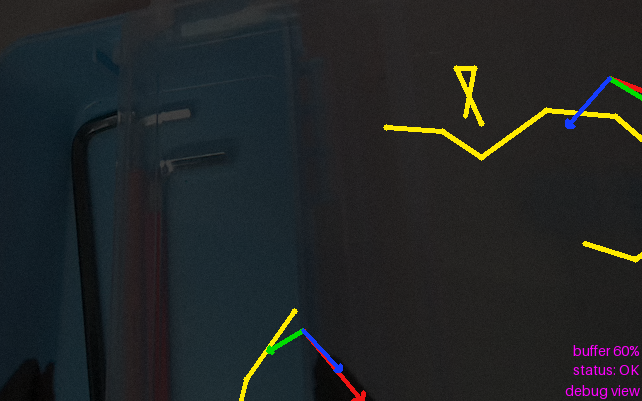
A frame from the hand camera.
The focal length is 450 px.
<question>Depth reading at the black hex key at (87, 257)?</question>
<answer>231 millimeters</answer>
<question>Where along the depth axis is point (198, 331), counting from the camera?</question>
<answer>227 millimeters</answer>
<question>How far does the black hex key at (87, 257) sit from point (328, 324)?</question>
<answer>130 millimeters</answer>
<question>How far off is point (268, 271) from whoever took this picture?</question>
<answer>227 millimeters</answer>
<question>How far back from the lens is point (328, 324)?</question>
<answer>223 millimeters</answer>
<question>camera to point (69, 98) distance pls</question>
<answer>226 millimeters</answer>
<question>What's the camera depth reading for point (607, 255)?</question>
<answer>220 millimeters</answer>
